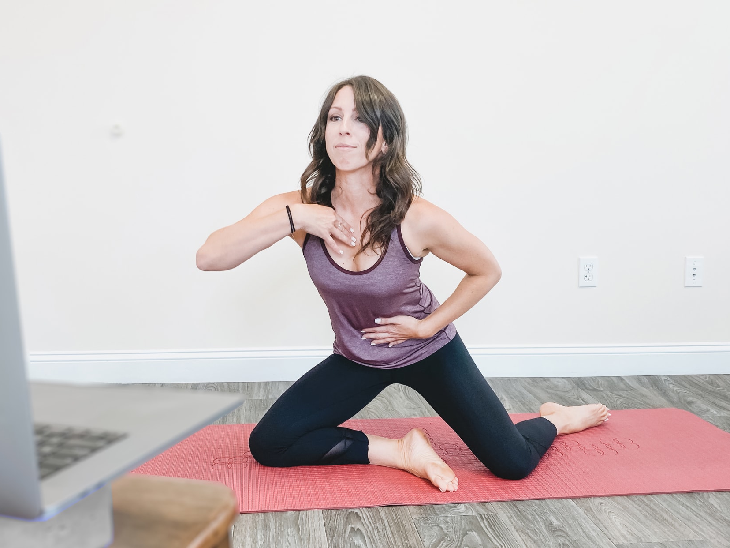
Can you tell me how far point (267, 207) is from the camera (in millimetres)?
1743

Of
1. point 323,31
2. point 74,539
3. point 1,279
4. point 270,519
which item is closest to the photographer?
point 1,279

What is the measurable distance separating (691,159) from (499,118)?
76cm

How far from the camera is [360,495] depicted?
63.3 inches

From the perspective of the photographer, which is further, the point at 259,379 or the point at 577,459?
the point at 259,379

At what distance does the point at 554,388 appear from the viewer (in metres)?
2.57

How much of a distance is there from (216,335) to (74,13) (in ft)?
4.20

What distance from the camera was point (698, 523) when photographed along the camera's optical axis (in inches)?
58.9

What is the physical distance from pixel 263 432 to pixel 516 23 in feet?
5.78

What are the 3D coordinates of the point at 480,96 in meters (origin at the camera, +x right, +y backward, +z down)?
(0.43, -2.60, -0.66)

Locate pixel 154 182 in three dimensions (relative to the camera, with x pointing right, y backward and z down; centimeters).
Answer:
(-78, -254, -34)

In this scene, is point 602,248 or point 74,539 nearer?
point 74,539

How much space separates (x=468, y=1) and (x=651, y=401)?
1568mm

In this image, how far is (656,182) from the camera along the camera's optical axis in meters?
2.68

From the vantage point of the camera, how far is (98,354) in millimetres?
2604

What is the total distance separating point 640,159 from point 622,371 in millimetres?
827

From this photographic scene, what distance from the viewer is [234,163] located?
255 cm

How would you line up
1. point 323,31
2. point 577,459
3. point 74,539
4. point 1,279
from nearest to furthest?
point 1,279
point 74,539
point 577,459
point 323,31

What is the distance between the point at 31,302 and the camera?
2.57 meters

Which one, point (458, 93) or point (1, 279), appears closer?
point (1, 279)

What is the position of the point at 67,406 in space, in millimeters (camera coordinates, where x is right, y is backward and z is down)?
(-223, -511, 99)

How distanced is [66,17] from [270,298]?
125 cm

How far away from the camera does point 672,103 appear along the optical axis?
265 centimetres
